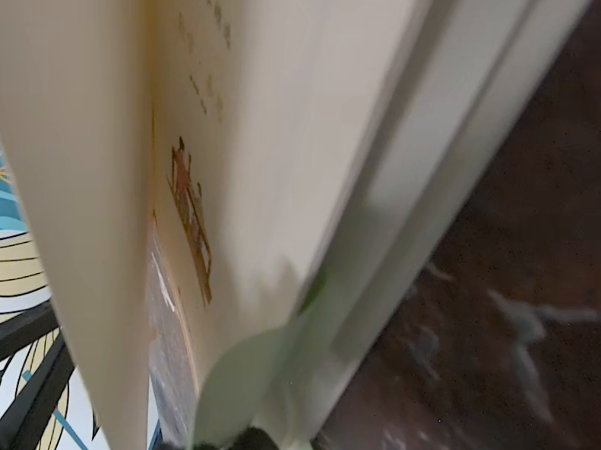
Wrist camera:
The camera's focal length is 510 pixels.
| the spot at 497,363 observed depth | 84 millimeters |
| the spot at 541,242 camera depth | 72 millimeters |
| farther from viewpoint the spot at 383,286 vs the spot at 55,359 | the spot at 55,359 |
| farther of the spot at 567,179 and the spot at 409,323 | the spot at 409,323 |
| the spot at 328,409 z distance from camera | 141 millimeters |
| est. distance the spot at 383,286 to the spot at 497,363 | 23 millimeters |
